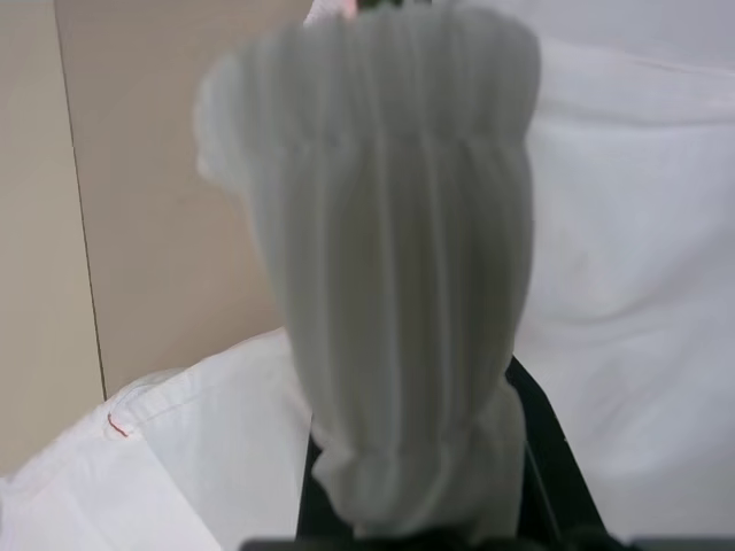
Question: Tell me the distance from the camera to the point at (351, 387). Round it.
Answer: It's about 6 cm away.

Question: Of the point at (308, 505) and the point at (146, 227), which is a longer way from the camera?
Answer: Farther: the point at (146, 227)

Question: Quick one: depth of the point at (324, 234)? Round it.
Answer: It's about 6 cm away.

Question: I want to know how far the point at (706, 64) is from the camera. Round it.
Answer: Roughly 17 cm from the viewpoint.

Question: camera-to-point at (662, 185) minus camera-to-point at (360, 448)? Round it.
Answer: It's 11 cm deeper.

Question: Can you estimate how far the point at (324, 234) is from the point at (360, 448)? Round it.
Answer: roughly 3 cm

